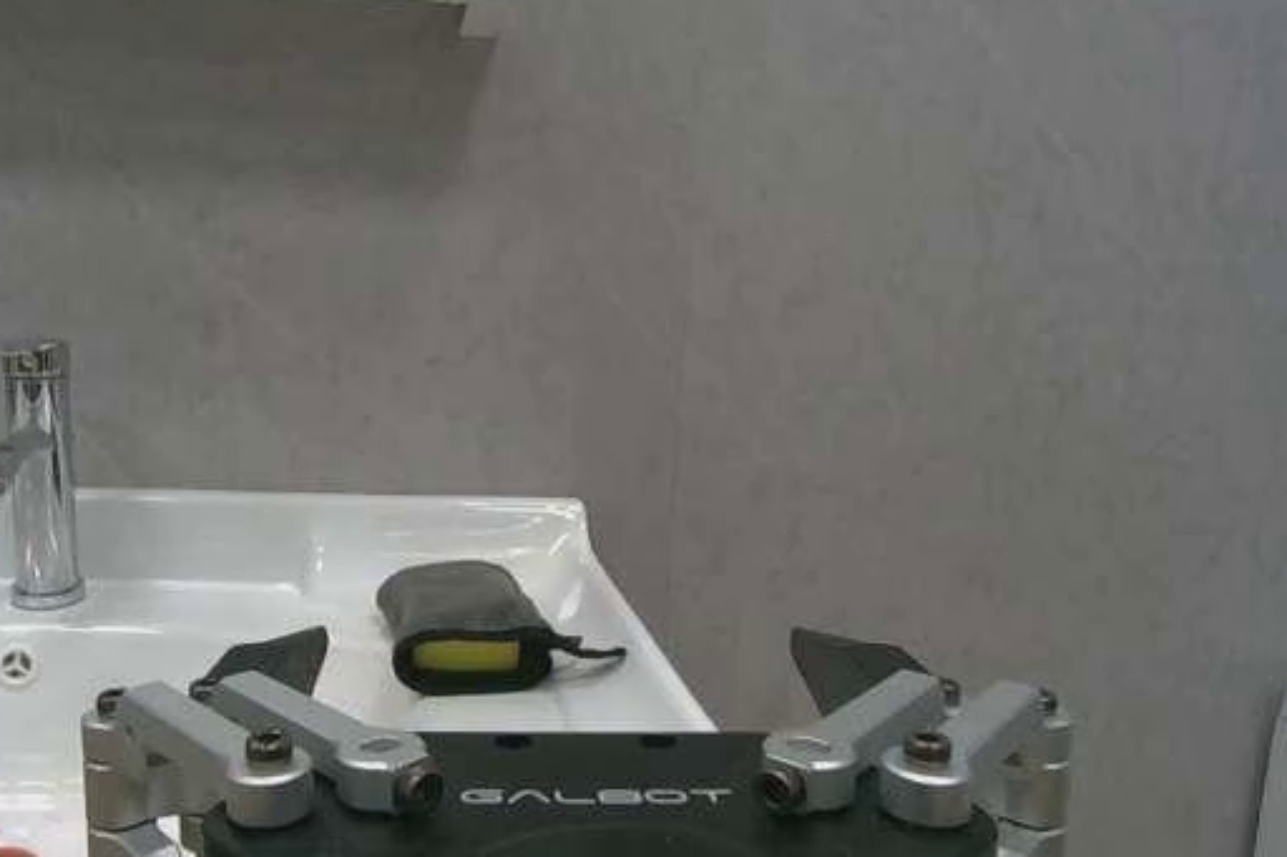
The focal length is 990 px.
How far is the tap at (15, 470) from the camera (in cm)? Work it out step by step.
Physical span ≈ 19.3 cm
Edges: (7, 343), (24, 607)
Span in pixels = √((24 − 7)² + (607 − 343)²) = 265 px
Distance = focal length × physical span ÷ span in pixels = 990 × 19.3 ÷ 265 = 72.1 cm
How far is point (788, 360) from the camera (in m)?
0.83
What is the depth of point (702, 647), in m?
0.86
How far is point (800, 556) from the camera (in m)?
0.86
